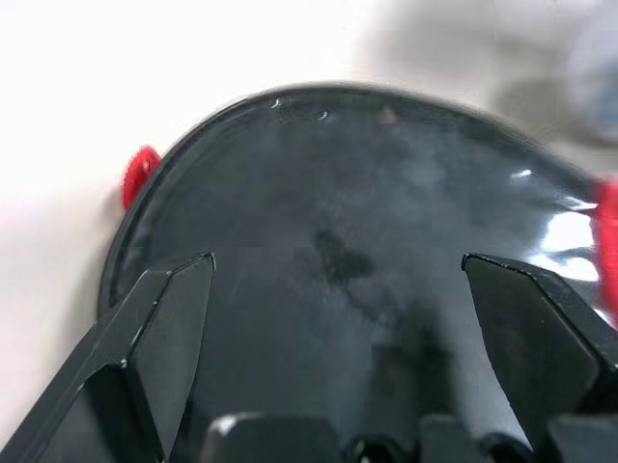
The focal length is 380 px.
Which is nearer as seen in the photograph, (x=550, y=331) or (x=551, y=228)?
(x=550, y=331)

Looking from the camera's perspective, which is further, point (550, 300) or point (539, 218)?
point (539, 218)

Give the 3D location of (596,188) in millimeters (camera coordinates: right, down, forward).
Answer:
(118, -18, 155)

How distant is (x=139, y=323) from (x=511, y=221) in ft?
0.443

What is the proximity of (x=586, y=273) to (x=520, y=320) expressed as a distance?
3.08 inches

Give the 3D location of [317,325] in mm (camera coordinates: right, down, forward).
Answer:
(2, 27, 112)

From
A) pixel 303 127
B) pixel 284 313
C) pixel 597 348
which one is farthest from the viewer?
pixel 303 127

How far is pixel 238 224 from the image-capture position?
12.9 cm

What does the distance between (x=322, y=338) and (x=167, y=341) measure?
0.051 metres

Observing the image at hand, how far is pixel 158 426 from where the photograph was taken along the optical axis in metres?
0.065

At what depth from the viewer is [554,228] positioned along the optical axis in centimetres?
14.5

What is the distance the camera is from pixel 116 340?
0.062 meters

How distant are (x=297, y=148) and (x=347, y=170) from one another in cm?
2.2

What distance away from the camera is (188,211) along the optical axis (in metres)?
0.127

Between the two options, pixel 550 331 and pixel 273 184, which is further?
pixel 273 184

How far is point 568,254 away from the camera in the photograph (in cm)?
13.8

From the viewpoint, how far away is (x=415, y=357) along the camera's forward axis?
0.107 m

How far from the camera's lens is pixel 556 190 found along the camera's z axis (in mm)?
155

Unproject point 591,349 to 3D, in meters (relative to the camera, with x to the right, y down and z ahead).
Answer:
(0.046, 0.019, 0.061)

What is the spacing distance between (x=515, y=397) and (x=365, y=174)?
0.313 ft

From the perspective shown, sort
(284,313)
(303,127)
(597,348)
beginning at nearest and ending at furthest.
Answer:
(597,348) → (284,313) → (303,127)

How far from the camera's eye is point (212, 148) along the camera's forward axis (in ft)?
0.474
